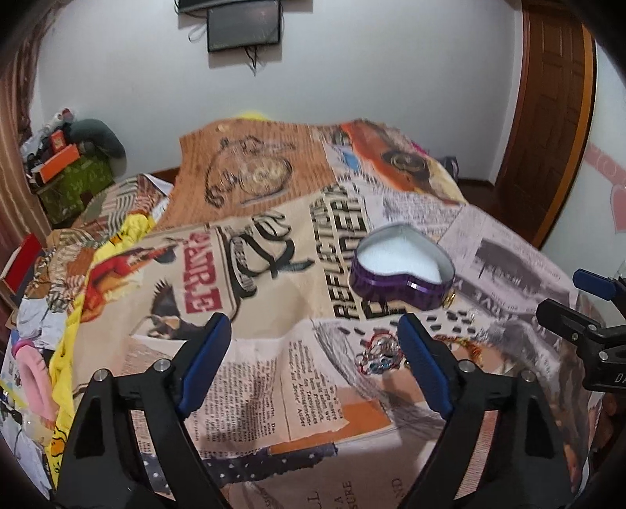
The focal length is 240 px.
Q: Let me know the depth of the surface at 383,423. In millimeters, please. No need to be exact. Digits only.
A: 114
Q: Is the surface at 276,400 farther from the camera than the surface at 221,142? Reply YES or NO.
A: NO.
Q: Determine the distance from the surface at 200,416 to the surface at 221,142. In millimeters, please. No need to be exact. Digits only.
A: 597
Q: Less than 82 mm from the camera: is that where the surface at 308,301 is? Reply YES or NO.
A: NO.
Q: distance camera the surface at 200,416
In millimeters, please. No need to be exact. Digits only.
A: 128
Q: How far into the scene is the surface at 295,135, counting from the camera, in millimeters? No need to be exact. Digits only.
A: 708
